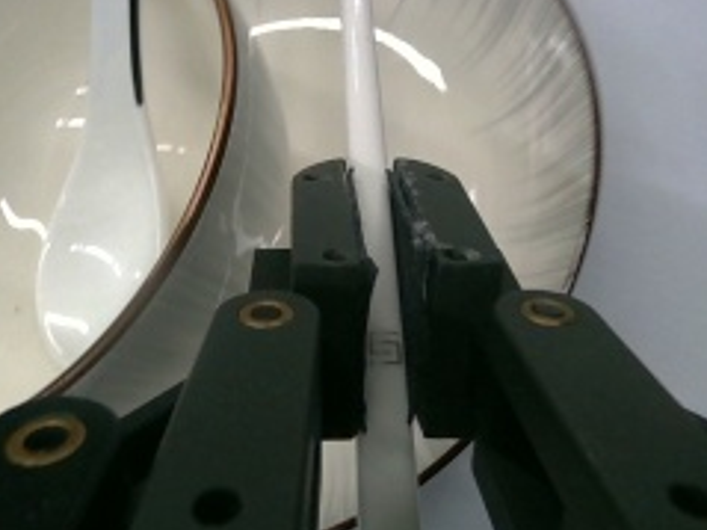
If I'm looking through this camera, how far away is the surface at (202, 28), in cm? Roughly is fine. -> 12 centimetres
For this photo, is the surface at (223, 250) or the surface at (146, 190) closer to the camera? -> the surface at (223, 250)
How much distance separates the camera from the surface at (347, 424), in cm? Roughly is fine. -> 9 centimetres
the surface at (102, 265) or the surface at (318, 75) nearer to camera -> the surface at (102, 265)
The surface at (347, 424) is how far from the surface at (102, 265), in cm? Roughly is fine. -> 9 centimetres
What depth would a depth sensor at the camera report for the surface at (51, 247), in cm? Roughly is fine. -> 16 centimetres
